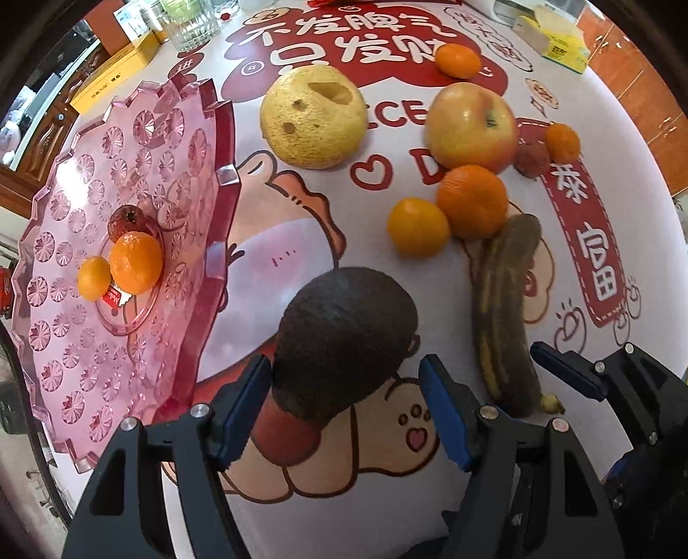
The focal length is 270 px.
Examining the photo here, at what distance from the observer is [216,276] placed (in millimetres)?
83

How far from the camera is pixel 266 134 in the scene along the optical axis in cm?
12.9

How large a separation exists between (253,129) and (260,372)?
182mm

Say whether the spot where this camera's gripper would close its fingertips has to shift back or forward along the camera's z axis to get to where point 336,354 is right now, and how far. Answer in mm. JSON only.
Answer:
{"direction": "back", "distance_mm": 37}

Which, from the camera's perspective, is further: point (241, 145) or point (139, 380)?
point (241, 145)

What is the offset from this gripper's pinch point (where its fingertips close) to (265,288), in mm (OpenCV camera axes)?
(-46, -37, 23)

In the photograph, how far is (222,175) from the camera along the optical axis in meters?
0.090

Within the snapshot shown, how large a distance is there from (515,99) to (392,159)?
0.191 m

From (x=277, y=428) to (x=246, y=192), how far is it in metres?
0.154

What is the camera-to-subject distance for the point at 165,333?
126mm

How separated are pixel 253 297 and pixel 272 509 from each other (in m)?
0.148

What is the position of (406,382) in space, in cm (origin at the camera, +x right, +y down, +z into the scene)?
(3.7, 5.3, 14.4)

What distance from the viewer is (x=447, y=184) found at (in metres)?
0.129

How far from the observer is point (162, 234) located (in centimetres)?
16.0

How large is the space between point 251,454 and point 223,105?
0.198 m

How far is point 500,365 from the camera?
4.57 inches

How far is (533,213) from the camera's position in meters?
0.159

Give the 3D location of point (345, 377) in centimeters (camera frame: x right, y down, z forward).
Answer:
(0.1, 3.3, 9.7)

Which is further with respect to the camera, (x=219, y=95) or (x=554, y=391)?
(x=219, y=95)

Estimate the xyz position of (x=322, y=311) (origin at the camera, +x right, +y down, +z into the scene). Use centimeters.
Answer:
(-0.7, 0.7, 9.5)

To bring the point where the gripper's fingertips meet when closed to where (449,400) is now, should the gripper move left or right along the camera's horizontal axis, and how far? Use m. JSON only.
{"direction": "right", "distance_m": 0.038}

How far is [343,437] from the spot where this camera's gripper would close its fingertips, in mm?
52

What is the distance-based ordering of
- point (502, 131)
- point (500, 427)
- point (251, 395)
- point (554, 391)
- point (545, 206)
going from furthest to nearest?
1. point (545, 206)
2. point (554, 391)
3. point (502, 131)
4. point (251, 395)
5. point (500, 427)

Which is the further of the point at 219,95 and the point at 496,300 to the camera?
the point at 219,95

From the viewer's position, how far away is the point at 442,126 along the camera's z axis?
0.411ft

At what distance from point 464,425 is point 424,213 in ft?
0.337

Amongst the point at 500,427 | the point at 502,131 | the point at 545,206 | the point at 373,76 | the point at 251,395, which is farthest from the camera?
the point at 373,76
